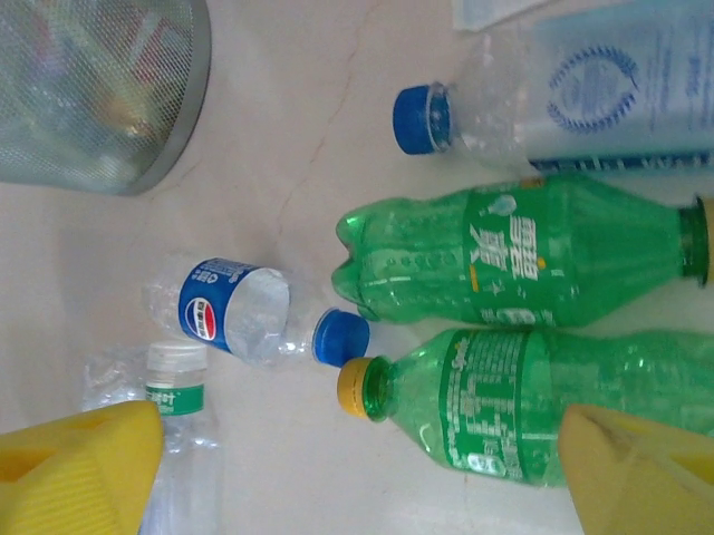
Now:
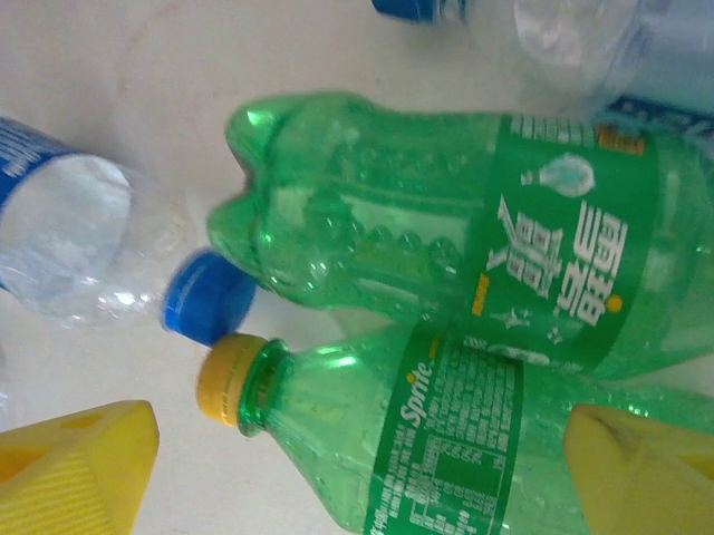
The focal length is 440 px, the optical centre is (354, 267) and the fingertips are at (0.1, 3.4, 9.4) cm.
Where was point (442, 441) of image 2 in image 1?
[477, 375]
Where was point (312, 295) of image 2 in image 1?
[395, 310]
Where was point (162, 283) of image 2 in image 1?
[312, 334]
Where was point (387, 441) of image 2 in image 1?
[445, 383]
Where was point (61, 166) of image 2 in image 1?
[253, 274]
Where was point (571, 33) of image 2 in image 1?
[491, 140]
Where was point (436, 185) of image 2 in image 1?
[440, 229]
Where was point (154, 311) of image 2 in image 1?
[309, 354]
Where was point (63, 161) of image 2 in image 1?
[253, 272]
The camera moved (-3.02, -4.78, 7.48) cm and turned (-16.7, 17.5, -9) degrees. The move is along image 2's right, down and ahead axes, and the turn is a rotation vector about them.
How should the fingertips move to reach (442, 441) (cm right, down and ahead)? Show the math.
In image 1: (477, 375)
Lens distortion: small
With the camera's turn undone = (477, 375) rotated by (16.7, -17.5, 9) degrees = (330, 249)
Shift in y = 249 - 441 = -192 px
Pixels from centre = 249 - 267 = -18 px
Depth = (focal length * move down - pixels from centre * move ahead) / shift = (440 * (-4.78) - (-18) * 7.48) / (-192) = (-2103.2 - (-134.64)) / (-192) = -1968.56 / (-192) = 10.3 cm
Right of the camera = (x - centre x) * depth / focal length = (442 - 354) * 10.3 / 440 = 2.1 cm
Down from the camera = (y - centre y) * depth / focal length = (441 - 267) * 10.3 / 440 = 4.1 cm
Offset = (right, down, depth) - fingertips = (2.1, 4.1, 10.3) - (0.1, 3.4, 9.4) = (2.0, 0.7, 0.9) cm
Would closing now pinch that exact spot? yes
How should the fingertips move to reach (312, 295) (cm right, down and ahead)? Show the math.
In image 1: (395, 310)
Lens distortion: small
With the camera's turn undone = (395, 310) rotated by (16.7, -17.5, 9) degrees = (261, 175)
Shift in y = 175 - 295 = -120 px
Pixels from centre = 175 - 267 = -92 px
Depth = (focal length * move down - pixels from centre * move ahead) / shift = (440 * (-4.78) - (-92) * 7.48) / (-120) = (-2103.2 - (-688.16)) / (-120) = -1415.04 / (-120) = 11.8 cm
Right of the camera = (x - centre x) * depth / focal length = (312 - 354) * 11.8 / 440 = -1.1 cm
Down from the camera = (y - centre y) * depth / focal length = (295 - 267) * 11.8 / 440 = 0.8 cm
Offset = (right, down, depth) - fingertips = (-1.1, 0.8, 11.8) - (0.1, 3.4, 9.4) = (-1.2, -2.6, 2.4) cm
Would closing now pinch that exact spot? no
